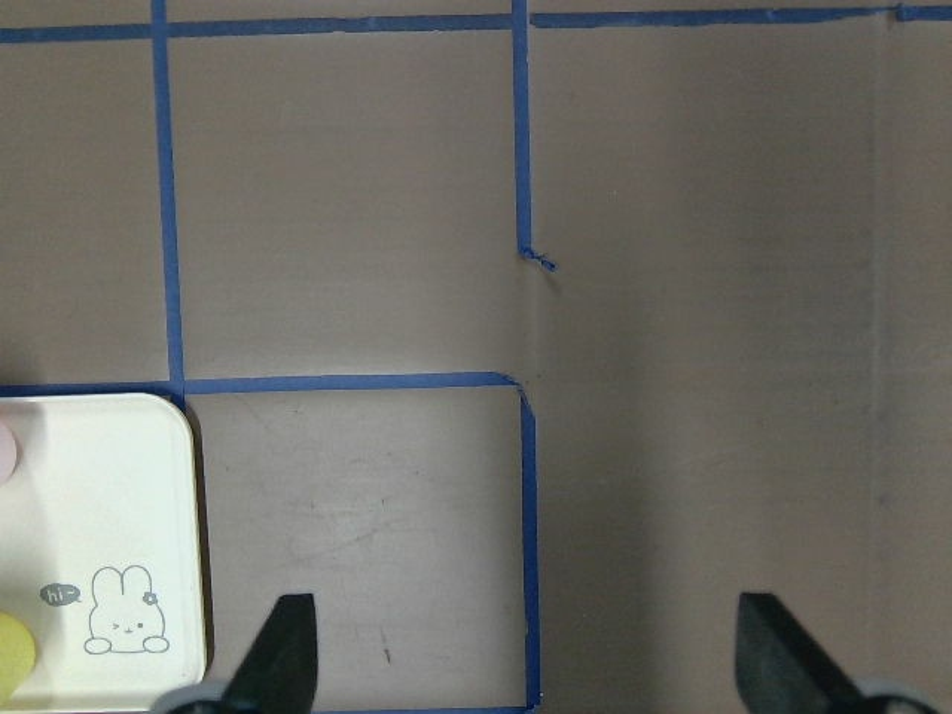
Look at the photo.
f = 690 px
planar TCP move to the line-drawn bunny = left: 26.2 cm; down: 16.1 cm
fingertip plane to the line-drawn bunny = 30.3 cm
